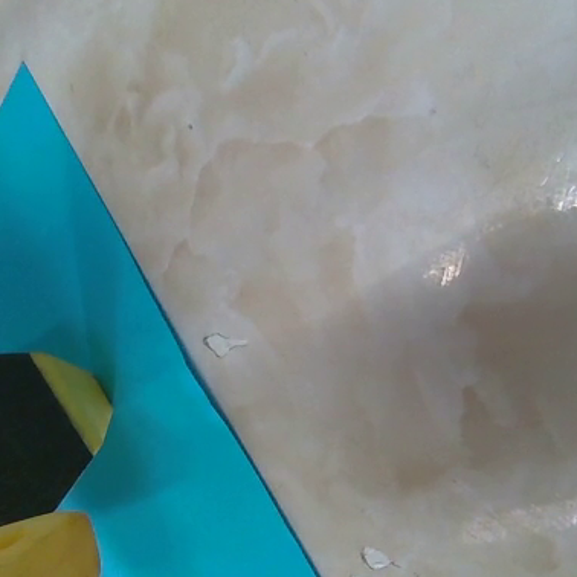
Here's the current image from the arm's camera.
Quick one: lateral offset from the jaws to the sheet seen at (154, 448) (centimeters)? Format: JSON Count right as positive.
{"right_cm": -6.7}
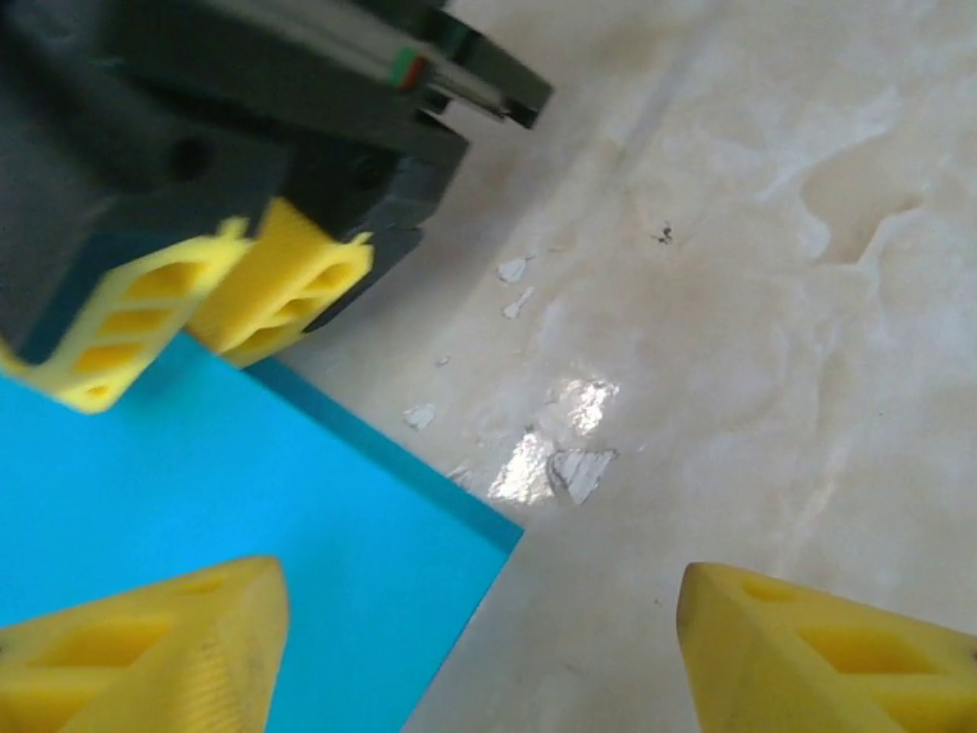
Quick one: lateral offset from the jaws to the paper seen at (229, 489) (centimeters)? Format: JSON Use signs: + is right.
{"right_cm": -5.1}
